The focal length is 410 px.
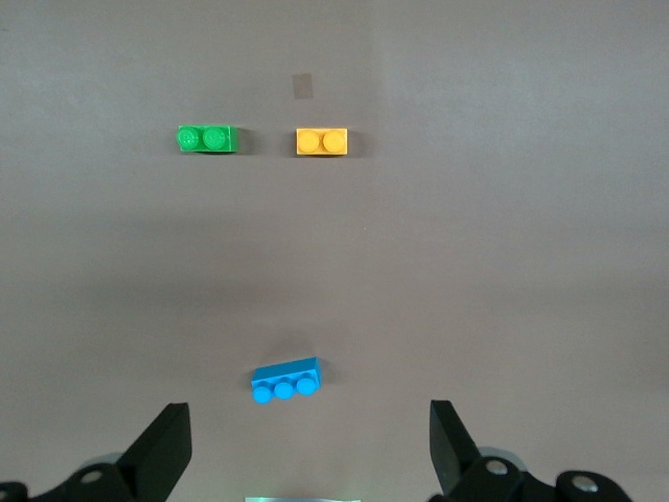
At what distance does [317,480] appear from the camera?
0.661 m

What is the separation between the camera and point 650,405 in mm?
626

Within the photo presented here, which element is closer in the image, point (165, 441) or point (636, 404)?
point (165, 441)

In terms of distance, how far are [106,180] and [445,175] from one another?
45.7 cm

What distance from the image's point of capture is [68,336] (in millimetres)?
596

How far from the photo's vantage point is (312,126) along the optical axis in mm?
527

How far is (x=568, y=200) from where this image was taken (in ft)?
1.807

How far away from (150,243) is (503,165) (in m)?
0.494

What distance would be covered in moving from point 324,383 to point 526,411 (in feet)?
1.047

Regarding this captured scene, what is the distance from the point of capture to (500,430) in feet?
2.089

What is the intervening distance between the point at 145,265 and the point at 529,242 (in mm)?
540

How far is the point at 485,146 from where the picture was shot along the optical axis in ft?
1.750

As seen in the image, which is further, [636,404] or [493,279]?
[636,404]

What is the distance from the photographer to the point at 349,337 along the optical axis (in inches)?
23.56

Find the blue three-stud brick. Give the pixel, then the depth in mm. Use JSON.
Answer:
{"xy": [285, 381], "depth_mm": 567}

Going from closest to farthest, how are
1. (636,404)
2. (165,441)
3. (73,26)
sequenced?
(165,441) < (73,26) < (636,404)

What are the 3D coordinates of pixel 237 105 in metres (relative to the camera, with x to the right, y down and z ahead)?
(-0.129, -0.194, 0.520)

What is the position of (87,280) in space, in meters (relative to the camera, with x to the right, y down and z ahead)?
(-0.358, 0.036, 0.575)
